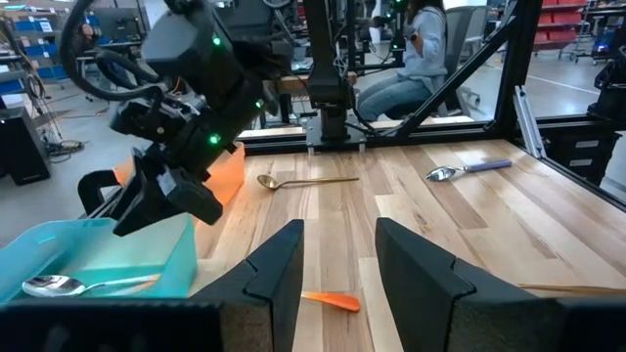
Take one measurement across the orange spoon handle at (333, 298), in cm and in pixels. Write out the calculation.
Physical size ~ 5.3 cm
Edges: (308, 291), (359, 305)
Size in pixels = sqrt((359 - 308)**2 + (305 - 291)**2) = 53 px
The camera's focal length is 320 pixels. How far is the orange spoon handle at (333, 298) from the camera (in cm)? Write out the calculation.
Distance = focal length * physical size / size in pixels = 320 * 5.3 / 53 = 32.0 cm
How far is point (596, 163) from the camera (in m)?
0.68
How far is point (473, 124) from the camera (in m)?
0.70
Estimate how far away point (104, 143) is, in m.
3.58
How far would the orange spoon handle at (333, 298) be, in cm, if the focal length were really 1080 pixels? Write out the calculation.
Distance = focal length * physical size / size in pixels = 1080 * 5.3 / 53 = 108.0 cm
